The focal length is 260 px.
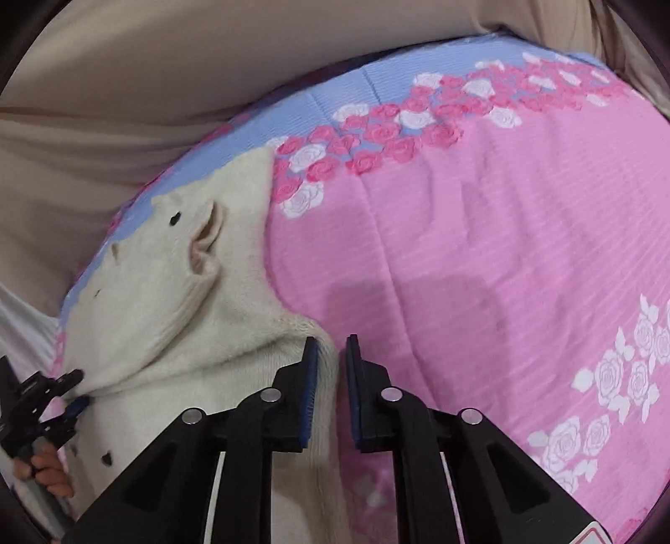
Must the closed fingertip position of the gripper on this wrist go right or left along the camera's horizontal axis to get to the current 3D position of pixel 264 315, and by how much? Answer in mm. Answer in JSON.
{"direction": "left", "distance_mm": 41}

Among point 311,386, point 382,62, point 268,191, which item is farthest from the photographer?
point 382,62

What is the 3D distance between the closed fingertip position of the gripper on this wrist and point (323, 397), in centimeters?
2.6

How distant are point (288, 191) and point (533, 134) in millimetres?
205

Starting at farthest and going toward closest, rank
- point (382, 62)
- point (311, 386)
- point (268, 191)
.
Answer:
1. point (382, 62)
2. point (268, 191)
3. point (311, 386)

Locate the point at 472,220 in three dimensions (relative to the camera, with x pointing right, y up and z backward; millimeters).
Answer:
(73, 32, -123)

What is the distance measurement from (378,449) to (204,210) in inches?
8.13

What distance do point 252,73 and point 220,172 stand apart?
213 millimetres

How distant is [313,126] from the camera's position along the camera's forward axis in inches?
9.15

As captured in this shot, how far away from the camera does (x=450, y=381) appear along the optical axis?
100mm

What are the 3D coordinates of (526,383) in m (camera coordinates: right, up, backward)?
(0.083, -0.045, -0.084)

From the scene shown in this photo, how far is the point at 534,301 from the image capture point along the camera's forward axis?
0.094 meters

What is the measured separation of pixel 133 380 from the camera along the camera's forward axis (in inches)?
6.59

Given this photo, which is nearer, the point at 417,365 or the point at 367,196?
the point at 417,365

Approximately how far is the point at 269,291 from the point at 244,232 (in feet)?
0.191

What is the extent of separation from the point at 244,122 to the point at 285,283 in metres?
0.343

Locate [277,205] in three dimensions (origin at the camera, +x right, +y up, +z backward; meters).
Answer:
(-0.045, 0.059, -0.192)

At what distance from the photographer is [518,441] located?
0.244ft

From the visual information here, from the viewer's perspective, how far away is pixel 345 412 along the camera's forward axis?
0.377 ft

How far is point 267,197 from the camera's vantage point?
196 mm

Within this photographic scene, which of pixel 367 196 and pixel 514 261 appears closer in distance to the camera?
pixel 514 261

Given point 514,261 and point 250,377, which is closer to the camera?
point 514,261

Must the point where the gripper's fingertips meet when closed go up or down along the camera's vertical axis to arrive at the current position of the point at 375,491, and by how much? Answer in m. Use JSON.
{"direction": "down", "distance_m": 0.062}

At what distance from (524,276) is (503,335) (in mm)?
30

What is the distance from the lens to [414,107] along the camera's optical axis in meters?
0.193

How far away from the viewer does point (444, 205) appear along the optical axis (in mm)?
134

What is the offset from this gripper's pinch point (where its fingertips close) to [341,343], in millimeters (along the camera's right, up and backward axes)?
(2, 6, 3)
